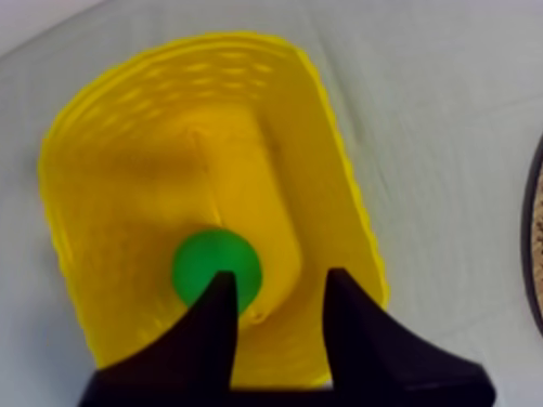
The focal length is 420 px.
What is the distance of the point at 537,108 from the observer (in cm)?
32.9

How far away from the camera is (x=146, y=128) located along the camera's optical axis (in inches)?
12.03

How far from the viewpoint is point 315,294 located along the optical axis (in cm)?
32.2

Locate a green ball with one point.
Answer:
[218,267]

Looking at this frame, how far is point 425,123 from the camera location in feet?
1.105

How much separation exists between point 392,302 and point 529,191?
16.3 cm

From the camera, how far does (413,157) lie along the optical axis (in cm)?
33.8

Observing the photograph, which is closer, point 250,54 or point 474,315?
point 250,54

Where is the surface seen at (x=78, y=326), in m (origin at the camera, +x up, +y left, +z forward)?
(-0.117, 0.184, 0.356)

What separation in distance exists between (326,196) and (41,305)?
0.295 m

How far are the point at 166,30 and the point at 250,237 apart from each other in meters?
0.199

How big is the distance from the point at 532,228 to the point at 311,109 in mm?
235

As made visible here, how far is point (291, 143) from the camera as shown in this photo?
316 mm

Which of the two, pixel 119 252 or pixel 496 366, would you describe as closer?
pixel 119 252

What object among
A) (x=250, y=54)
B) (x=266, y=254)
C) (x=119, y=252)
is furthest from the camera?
(x=266, y=254)

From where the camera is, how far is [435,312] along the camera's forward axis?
337 millimetres

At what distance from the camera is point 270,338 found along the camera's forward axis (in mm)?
313

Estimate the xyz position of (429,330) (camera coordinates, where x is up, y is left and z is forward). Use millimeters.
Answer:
(-112, -139, 337)
